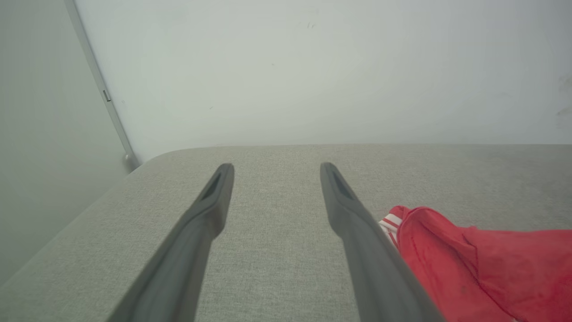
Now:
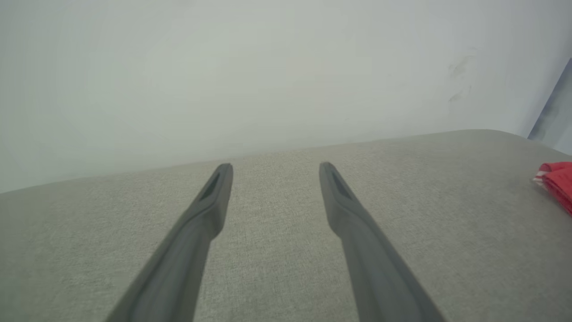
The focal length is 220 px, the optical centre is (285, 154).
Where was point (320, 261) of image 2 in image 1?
[415, 206]
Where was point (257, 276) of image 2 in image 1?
[372, 205]
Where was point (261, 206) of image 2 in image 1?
[368, 172]
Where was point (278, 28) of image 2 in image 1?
[384, 41]
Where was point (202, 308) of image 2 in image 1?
hidden
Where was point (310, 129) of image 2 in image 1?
[401, 128]
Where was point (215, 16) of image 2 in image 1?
[334, 34]
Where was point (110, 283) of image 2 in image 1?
[282, 195]
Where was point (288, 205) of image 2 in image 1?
[389, 173]
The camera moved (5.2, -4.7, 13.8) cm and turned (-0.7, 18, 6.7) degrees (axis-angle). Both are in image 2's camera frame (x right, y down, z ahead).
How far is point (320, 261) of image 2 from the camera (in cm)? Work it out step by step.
Same point in image 1: (415, 206)
Lens distortion: small
With the camera's turn undone = (415, 206) rotated by (0.7, -18, -6.7) degrees = (338, 187)
Shift in y = 187 − 261 = -74 px
Pixels from centre = 187 − 154 = 33 px
Depth = (focal length × move down − pixels from centre × move ahead) ÷ shift = (220 × (-4.7) − 33 × 13.8) ÷ (-74) = (-1034 − 455.4) ÷ (-74) = -1489.4 ÷ (-74) = 20.1 cm
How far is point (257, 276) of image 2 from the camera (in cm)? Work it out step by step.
Same point in image 1: (372, 205)
Lens distortion: small
With the camera's turn undone = (372, 205) rotated by (0.7, -18, -6.7) degrees = (303, 193)
Shift in y = 193 − 276 = -83 px
Pixels from centre = 193 − 154 = 39 px
Depth = (focal length × move down − pixels from centre × move ahead) ÷ shift = (220 × (-4.7) − 39 × 13.8) ÷ (-83) = (-1034 − 538.2) ÷ (-83) = -1572.2 ÷ (-83) = 18.9 cm
